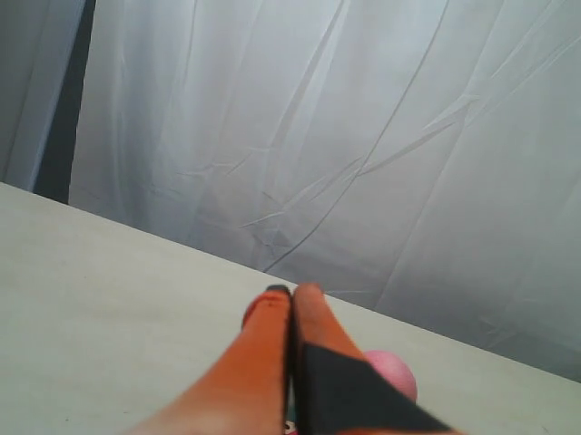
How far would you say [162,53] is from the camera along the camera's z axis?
75.8cm

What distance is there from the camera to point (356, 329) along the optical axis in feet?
2.250

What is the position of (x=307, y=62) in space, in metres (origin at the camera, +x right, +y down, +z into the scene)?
(0.031, -0.228, 0.758)

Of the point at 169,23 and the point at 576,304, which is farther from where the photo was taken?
the point at 576,304

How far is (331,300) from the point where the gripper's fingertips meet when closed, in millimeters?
645

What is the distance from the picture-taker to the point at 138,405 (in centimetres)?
38.5

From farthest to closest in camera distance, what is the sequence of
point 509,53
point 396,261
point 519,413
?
point 396,261 > point 509,53 > point 519,413

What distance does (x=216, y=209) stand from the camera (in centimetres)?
84.0

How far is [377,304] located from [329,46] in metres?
0.512

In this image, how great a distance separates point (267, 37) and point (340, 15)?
125 millimetres

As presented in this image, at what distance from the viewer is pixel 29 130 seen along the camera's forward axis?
95.2 centimetres

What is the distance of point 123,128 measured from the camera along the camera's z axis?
0.812m

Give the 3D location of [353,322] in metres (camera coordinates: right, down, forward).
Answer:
(0.101, 0.196, 0.701)

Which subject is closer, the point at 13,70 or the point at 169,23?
the point at 169,23

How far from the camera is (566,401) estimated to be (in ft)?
2.477

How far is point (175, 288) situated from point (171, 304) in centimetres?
4.0

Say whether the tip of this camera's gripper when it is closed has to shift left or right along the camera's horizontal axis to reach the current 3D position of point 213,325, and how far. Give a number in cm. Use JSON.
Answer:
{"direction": "left", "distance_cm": 9.2}

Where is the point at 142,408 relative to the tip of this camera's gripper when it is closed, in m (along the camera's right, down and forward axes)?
(-0.126, 0.148, 0.265)

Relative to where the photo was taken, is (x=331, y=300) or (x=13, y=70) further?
(x=13, y=70)

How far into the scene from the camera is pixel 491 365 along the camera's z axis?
76.8 centimetres

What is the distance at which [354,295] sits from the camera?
2.973 ft

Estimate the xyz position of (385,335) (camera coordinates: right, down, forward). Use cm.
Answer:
(15.2, 21.8, 70.7)

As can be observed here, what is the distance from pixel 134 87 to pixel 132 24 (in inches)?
4.06

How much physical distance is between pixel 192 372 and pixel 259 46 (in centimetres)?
52.4

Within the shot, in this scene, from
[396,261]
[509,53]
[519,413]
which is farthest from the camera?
[396,261]

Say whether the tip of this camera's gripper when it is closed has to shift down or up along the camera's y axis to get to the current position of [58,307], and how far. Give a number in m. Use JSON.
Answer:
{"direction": "down", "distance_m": 0.080}

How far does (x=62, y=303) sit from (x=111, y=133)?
1.404 feet
